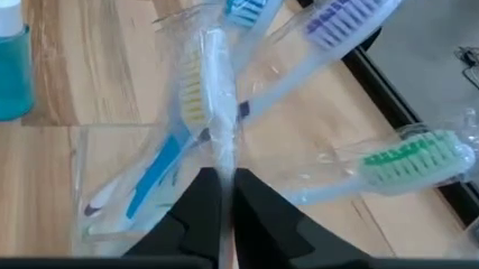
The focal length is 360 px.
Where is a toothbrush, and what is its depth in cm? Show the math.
Pixel: (431, 157)
Opposite edges: (372, 155), (386, 194)
Size in pixels = √((386 − 372)² + (194 − 155)²) = 41 px
Physical size ≈ 1.3 cm
Distance from the camera = focal length × physical size ÷ size in pixels = 360 × 1.3 ÷ 41 = 11.4 cm
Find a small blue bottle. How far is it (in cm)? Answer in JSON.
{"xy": [2, 37], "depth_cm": 20.9}
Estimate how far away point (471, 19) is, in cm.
353.2
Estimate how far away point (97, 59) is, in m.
0.324
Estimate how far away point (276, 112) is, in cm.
34.6
